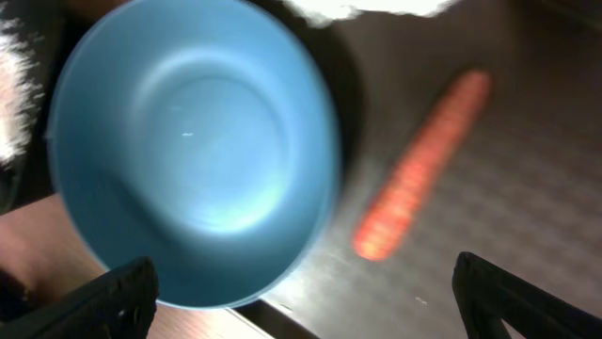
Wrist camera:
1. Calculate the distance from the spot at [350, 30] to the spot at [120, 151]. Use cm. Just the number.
19.7
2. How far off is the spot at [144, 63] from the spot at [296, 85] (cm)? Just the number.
11.6
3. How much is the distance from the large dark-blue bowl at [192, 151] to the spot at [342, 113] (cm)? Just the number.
12.1
